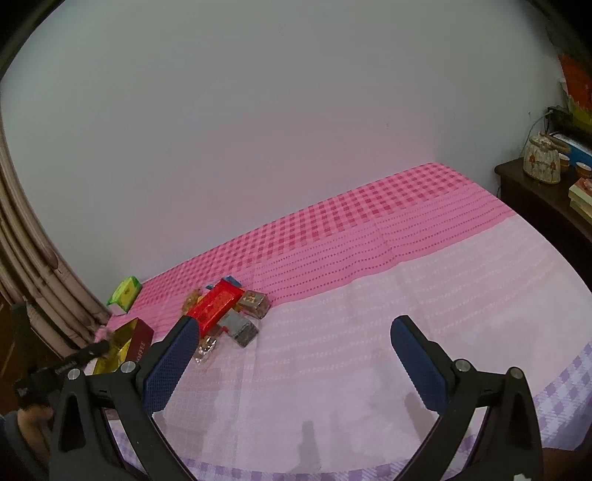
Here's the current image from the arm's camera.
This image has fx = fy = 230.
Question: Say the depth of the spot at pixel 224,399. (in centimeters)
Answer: 24.4 centimetres

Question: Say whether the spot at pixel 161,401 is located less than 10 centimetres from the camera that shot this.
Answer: yes

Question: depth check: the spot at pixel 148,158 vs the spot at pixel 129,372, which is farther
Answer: the spot at pixel 148,158

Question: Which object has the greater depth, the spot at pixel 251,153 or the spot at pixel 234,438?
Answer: the spot at pixel 251,153

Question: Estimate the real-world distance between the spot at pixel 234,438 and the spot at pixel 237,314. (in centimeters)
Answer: 18.4 centimetres

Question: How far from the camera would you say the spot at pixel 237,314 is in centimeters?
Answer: 32.8 centimetres

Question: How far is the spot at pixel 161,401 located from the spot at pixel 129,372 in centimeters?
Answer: 1.6 centimetres

